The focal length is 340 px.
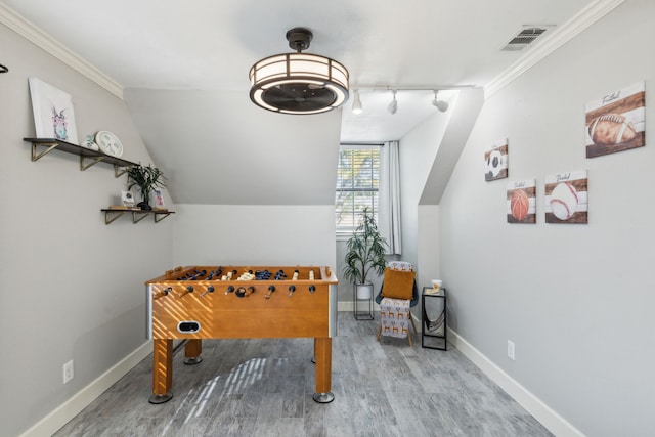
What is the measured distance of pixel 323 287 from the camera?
261 centimetres

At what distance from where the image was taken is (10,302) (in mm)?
2021

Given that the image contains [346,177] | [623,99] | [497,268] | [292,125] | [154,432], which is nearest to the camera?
[623,99]

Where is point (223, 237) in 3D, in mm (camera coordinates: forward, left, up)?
(4406, 1331, -249)

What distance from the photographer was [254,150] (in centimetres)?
380

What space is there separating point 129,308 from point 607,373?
3660mm

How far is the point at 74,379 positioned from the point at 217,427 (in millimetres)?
1127

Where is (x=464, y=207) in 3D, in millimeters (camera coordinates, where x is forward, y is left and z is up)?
(3625, -1441, 119)

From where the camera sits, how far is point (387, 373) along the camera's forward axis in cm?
317

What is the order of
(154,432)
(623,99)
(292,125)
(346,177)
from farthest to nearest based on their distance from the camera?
(346,177)
(292,125)
(154,432)
(623,99)

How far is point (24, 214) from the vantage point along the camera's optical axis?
2117mm

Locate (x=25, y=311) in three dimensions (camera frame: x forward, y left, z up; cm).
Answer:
(212, 186, -57)

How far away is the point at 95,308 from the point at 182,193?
5.83 feet

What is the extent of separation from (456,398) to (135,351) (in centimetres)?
294

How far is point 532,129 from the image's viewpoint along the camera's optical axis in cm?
255

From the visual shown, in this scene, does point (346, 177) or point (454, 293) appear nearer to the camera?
point (454, 293)

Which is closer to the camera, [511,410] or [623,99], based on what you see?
[623,99]

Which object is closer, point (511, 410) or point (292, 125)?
point (511, 410)

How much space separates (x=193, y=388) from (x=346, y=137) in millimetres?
3581

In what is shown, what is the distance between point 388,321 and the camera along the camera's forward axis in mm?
3875

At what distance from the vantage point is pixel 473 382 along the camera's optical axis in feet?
9.78

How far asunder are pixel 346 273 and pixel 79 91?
3.64 meters

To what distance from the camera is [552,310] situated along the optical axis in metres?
2.35
